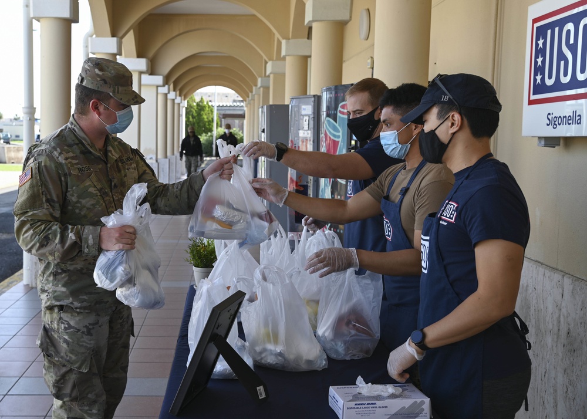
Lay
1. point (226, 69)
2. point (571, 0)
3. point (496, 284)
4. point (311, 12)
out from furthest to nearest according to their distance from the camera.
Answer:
1. point (226, 69)
2. point (311, 12)
3. point (571, 0)
4. point (496, 284)

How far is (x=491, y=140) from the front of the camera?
4227 millimetres

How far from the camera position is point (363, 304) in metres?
2.27

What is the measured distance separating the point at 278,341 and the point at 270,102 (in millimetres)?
14868

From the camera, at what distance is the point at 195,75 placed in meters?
29.9

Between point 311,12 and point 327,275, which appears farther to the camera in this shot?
point 311,12

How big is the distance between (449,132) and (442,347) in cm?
69

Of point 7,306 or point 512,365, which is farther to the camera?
point 7,306

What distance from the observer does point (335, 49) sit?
8352mm

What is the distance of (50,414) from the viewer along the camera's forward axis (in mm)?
3566

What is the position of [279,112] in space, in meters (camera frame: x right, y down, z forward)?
(-0.24, -1.59, 9.55)

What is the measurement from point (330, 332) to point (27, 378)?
2835mm

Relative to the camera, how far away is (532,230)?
366cm

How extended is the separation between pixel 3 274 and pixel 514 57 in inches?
260

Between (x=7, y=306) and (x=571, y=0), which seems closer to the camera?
(x=571, y=0)

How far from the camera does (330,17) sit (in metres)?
8.06

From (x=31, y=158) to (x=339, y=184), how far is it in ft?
13.2

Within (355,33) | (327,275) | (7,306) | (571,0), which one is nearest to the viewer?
(327,275)

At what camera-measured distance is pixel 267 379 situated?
6.55 ft

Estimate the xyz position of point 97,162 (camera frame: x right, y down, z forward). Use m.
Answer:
(-0.85, -0.20, 2.53)

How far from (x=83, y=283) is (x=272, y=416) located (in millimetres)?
1110

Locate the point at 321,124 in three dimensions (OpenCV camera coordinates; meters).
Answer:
(0.32, -0.96, 6.59)

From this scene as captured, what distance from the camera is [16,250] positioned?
938 cm
